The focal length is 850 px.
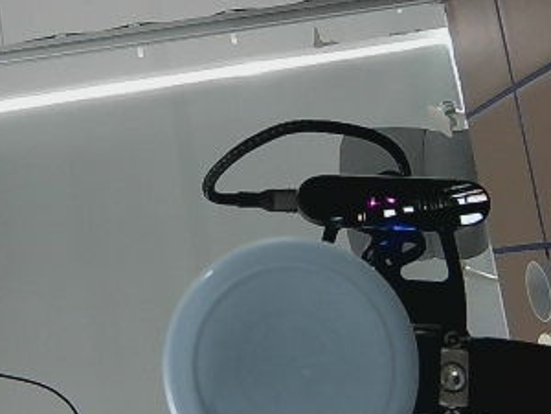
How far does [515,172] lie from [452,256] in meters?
1.004

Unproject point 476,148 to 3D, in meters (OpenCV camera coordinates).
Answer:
(0.347, -0.102, 1.485)

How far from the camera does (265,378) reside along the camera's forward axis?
218 mm

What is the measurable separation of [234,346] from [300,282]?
0.076ft

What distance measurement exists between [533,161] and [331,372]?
1101 millimetres

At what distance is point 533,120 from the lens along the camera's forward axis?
1.228m

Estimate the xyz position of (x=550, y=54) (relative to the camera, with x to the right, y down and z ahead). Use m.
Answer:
(0.363, -0.202, 1.135)

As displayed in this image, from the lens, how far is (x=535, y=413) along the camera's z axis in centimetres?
30.3

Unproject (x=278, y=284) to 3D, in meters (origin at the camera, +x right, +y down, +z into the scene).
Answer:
(0.001, 0.020, 0.220)

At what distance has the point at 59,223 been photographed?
2408 millimetres

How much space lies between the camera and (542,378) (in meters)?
0.304

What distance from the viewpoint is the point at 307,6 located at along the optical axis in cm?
153.9

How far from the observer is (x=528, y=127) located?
125.5 cm

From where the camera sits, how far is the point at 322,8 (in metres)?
1.551

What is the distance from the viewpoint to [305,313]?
0.719 feet

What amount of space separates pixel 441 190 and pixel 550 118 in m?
0.845
